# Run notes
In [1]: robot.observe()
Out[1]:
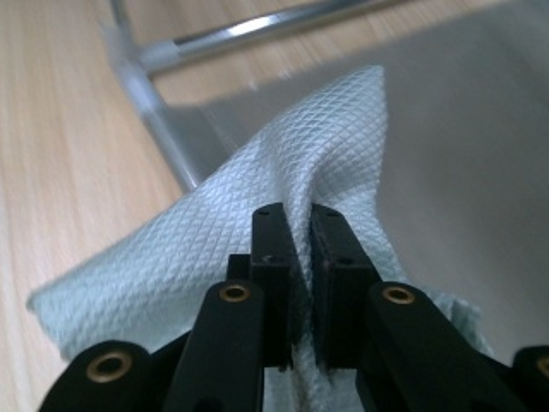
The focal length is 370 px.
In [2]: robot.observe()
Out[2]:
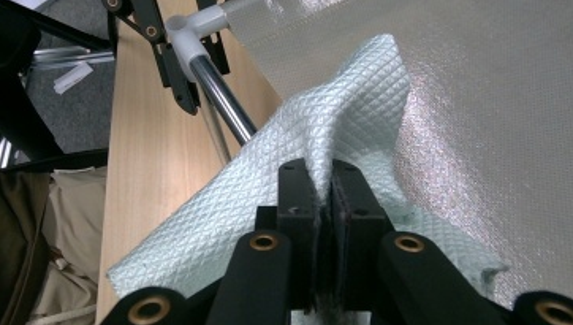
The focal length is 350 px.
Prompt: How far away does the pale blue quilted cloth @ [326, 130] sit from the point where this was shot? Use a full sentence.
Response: From the lens, the pale blue quilted cloth @ [326, 130] is about 10.1 centimetres away.

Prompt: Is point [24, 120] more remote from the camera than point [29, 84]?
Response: Nope.

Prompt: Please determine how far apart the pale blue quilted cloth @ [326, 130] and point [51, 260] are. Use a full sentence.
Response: The direct distance between the pale blue quilted cloth @ [326, 130] and point [51, 260] works out to 42.2 centimetres.

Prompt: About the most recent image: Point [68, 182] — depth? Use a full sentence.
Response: From where the picture was taken, point [68, 182] is about 42.8 centimetres away.

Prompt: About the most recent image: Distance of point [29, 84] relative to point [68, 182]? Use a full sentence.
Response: Point [29, 84] lies at a distance from point [68, 182] of about 104.2 centimetres.

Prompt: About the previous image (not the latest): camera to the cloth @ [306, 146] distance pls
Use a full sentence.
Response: The z-distance from the camera to the cloth @ [306, 146] is 9.9 centimetres.

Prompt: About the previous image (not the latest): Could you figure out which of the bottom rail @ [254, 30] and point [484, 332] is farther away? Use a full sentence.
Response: Checking the bottom rail @ [254, 30] against point [484, 332], the farther from the camera turns out to be the bottom rail @ [254, 30].

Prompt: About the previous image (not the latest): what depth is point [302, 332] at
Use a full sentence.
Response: The camera depth at point [302, 332] is 8.2 centimetres.

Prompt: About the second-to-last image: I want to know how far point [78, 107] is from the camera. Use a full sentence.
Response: From the lens, point [78, 107] is about 14.5 centimetres away.

